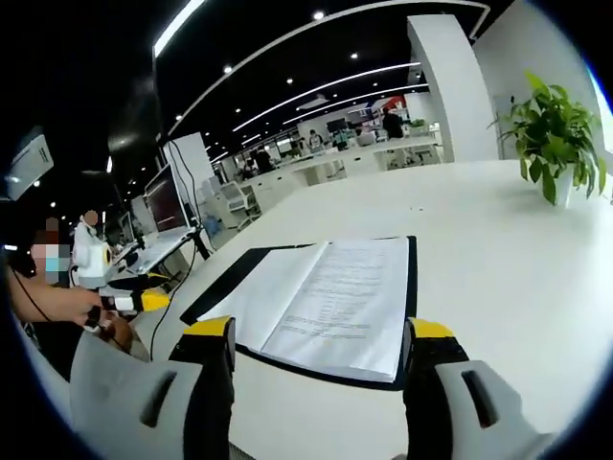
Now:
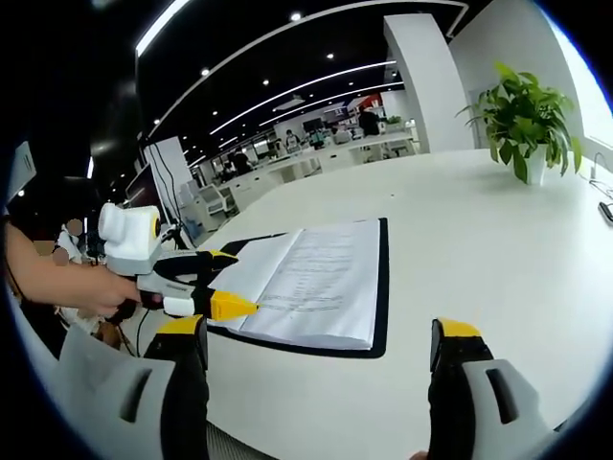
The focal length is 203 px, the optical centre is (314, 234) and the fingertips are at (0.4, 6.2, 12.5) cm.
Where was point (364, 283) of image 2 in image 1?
[391, 311]
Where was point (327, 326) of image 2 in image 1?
[352, 356]
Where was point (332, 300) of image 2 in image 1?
[358, 328]
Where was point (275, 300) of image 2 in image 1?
[298, 322]
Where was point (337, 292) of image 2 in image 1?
[363, 320]
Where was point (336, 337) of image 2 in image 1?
[361, 369]
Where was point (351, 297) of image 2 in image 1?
[377, 327]
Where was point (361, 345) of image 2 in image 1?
[385, 378]
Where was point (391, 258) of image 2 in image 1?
[419, 283]
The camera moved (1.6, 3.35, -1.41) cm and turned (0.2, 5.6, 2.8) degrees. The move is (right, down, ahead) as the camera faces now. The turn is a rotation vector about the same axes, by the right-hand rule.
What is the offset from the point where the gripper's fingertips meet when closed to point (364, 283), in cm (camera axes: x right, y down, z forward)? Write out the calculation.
Same point in image 1: (391, 311)
Lens distortion: too large to triangulate
Depth: about 26.7 cm
Right of the camera: about 6.8 cm
Down from the camera: about 6.7 cm
Offset = (right, down, depth) - fingertips = (6.8, 6.7, 26.7) - (0.4, 6.2, 12.5) = (6.4, 0.5, 14.2) cm
Would the fingertips close on that exact spot? no
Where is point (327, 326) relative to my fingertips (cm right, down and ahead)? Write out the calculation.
Same point in image 1: (352, 356)
Lens distortion: too large to triangulate
Depth: about 21.5 cm
Right of the camera: about 1.4 cm
Down from the camera: about 10.5 cm
Offset = (right, down, depth) - fingertips = (1.4, 10.5, 21.5) - (0.4, 6.2, 12.5) = (1.0, 4.3, 9.0) cm
Would the fingertips close on that exact spot? no
